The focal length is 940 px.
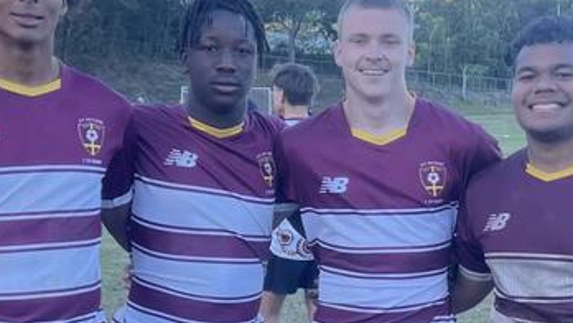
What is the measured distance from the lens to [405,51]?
3679 millimetres

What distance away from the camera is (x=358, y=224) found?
3.42 metres

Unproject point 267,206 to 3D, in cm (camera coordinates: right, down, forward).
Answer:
(-7, 17, 348)

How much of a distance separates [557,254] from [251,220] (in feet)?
3.57

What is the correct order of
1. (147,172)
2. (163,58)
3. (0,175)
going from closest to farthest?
1. (0,175)
2. (147,172)
3. (163,58)

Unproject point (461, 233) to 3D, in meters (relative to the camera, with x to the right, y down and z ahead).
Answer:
(0.63, 0.26, 3.38)

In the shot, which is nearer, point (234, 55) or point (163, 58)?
point (234, 55)

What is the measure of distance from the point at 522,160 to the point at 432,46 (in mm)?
65266

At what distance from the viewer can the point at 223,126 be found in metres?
3.46

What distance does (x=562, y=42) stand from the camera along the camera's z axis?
3.16 metres

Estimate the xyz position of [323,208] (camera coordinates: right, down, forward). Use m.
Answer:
(0.14, 0.18, 3.51)

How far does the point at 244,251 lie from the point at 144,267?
362 mm

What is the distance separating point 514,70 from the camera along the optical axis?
3.22 m

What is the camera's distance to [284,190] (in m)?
3.64

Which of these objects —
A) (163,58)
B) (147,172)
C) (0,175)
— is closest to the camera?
(0,175)

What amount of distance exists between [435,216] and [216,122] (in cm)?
87

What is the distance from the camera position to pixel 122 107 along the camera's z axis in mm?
3160

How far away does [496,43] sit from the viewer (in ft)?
229

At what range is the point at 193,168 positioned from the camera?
335cm

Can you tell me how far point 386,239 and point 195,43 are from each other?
1.01 metres

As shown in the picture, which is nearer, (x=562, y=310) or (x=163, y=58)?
(x=562, y=310)

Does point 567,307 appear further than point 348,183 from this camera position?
No

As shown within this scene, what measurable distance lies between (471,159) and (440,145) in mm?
133
